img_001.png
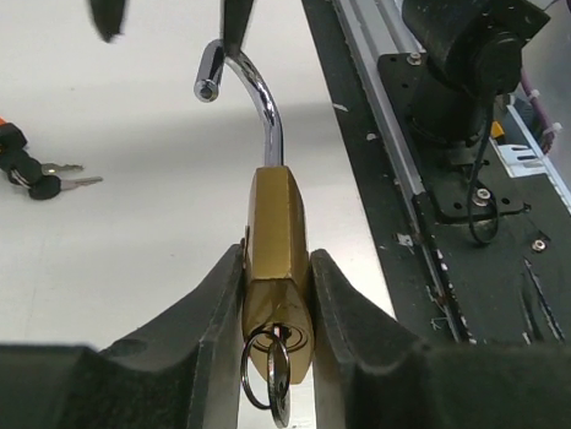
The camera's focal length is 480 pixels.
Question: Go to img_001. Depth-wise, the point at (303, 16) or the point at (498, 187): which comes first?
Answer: the point at (498, 187)

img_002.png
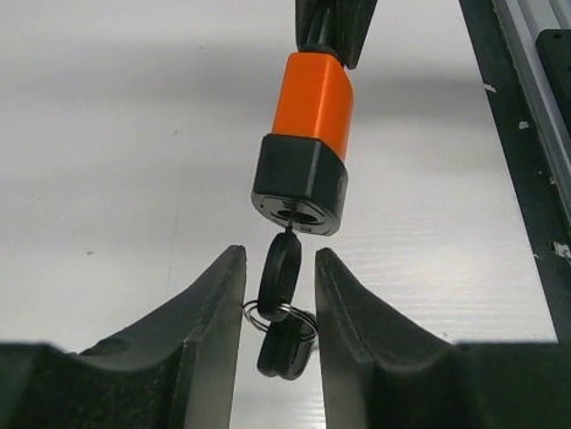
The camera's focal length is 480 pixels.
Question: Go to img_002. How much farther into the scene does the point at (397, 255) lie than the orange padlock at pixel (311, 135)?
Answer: approx. 19.6 cm

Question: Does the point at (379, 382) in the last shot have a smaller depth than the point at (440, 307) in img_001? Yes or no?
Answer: yes

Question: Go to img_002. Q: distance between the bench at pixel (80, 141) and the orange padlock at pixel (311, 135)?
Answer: approx. 29.6 cm

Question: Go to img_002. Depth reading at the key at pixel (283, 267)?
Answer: approx. 13.3 cm

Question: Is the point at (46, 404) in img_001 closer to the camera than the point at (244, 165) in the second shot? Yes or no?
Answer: yes

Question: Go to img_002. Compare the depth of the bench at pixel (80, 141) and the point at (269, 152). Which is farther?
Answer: the bench at pixel (80, 141)

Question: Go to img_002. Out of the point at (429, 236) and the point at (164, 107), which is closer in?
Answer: the point at (429, 236)

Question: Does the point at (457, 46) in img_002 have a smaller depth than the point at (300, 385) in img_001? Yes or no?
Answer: no

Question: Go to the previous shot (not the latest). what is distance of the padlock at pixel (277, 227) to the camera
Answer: approx. 11.4 cm

